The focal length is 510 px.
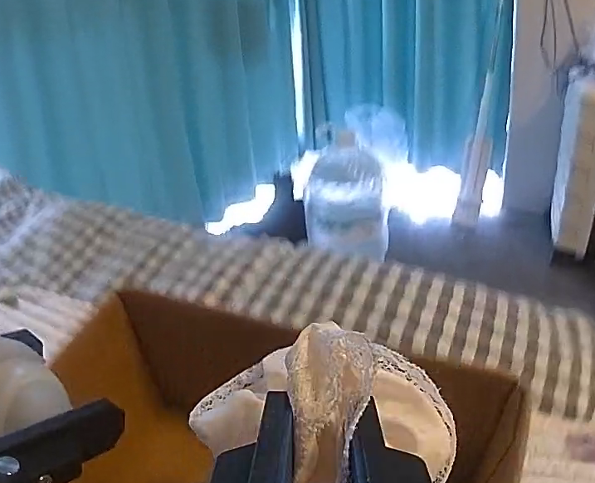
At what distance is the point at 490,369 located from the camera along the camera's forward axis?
20.9 cm

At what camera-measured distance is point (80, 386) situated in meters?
0.248

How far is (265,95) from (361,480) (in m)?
1.998

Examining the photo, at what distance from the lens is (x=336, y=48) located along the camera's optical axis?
6.769ft

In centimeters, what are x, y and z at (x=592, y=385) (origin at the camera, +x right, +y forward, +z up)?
(21.4, 31.5, -10.2)

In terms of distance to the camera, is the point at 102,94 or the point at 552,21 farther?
the point at 552,21

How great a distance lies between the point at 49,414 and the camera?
0.147 metres

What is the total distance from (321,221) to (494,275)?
0.607 metres

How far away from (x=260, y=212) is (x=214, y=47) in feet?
2.208

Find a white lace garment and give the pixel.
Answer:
[329,382]

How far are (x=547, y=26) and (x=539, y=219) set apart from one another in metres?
0.769

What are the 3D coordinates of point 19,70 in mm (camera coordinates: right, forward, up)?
(-657, 1036, 411)

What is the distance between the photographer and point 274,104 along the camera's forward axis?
2.055 m

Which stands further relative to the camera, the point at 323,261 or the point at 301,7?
the point at 301,7

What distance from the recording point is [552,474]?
26.5 cm

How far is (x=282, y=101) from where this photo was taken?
6.921ft

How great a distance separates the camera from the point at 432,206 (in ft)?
6.610

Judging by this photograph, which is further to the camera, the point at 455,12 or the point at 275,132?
the point at 275,132
